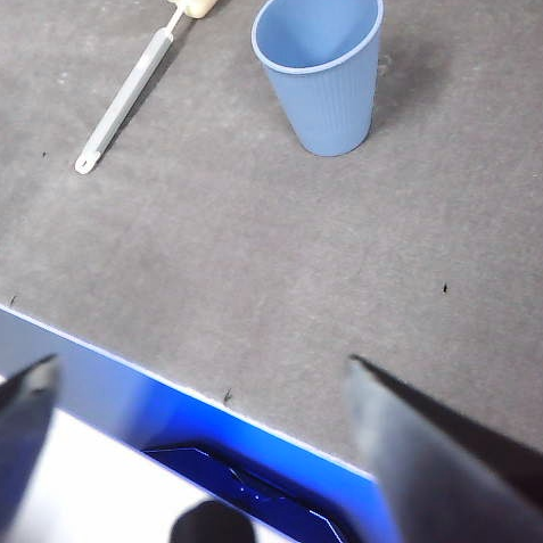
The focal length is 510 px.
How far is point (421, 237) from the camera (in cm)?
35.6
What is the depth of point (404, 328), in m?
0.34
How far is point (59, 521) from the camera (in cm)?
35.9
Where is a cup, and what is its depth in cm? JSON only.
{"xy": [315, 44], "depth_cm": 38.2}
